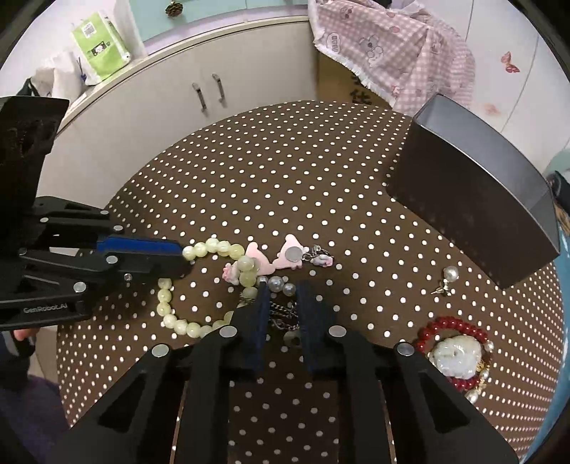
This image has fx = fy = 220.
Say the depth of pixel (410,306). I need it in cm.
Around 11.7 cm
Which lies at a shorter distance from the camera: pixel (348,357) or pixel (395,278)?
Pixel (348,357)
Distance between pixel (348,357) and pixel (410,306) please
I need it in cm.
Around 7.9 cm
How far is pixel (367,125) from where the picture was taken? I need it in cm.
Around 20.4 cm
Which one is deeper in the image, pixel (144,90) or pixel (309,381)?
Pixel (144,90)
depth from camera for pixel (193,123)
I need it in cm.
Around 58.0 cm
If I drew a straight line from pixel (367,125) to pixel (144,90), how long would it be? I need it in cm.
Around 55.6 cm
